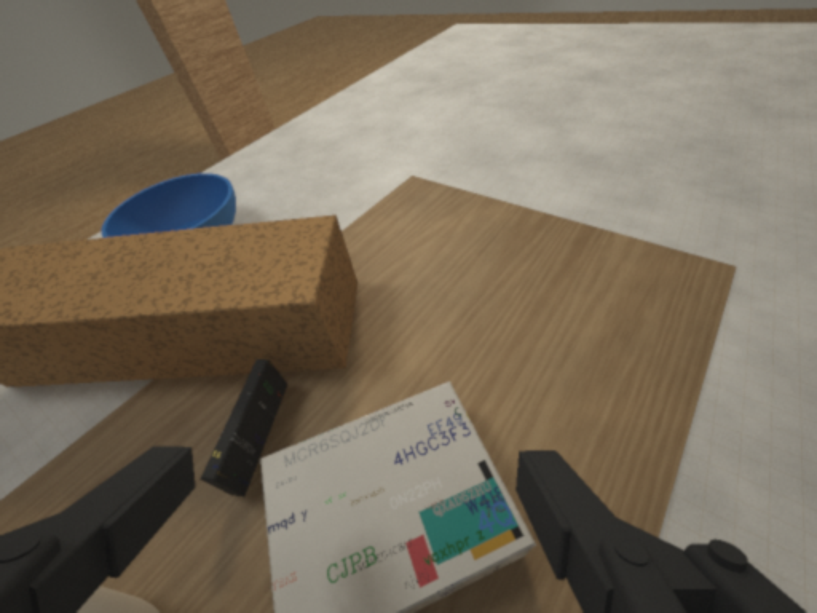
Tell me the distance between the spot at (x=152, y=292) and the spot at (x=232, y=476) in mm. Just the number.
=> 101
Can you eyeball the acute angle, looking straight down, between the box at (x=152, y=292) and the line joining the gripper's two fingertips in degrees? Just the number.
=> 0
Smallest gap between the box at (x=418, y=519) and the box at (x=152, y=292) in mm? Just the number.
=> 47
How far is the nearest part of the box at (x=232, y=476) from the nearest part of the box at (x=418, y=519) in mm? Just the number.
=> 17
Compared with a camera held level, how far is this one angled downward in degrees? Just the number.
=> 48
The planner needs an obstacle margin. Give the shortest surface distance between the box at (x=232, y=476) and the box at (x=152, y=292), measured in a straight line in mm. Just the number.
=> 8
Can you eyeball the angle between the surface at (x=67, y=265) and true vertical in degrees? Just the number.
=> 90
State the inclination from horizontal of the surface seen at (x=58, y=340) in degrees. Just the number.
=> 90
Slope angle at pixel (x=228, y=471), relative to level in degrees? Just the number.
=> 89
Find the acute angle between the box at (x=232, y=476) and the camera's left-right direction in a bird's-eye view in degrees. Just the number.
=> 83
